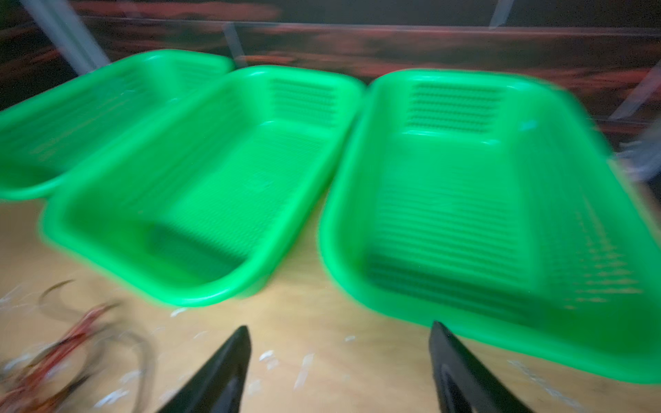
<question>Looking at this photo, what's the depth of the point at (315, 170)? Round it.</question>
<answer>0.25 m</answer>
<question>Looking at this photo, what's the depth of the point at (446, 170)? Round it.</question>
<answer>0.37 m</answer>
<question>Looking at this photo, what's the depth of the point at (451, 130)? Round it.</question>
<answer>0.41 m</answer>
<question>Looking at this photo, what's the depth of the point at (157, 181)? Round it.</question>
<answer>0.34 m</answer>
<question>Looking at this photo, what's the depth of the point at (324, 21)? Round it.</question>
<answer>0.38 m</answer>
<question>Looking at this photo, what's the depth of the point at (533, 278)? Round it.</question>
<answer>0.26 m</answer>
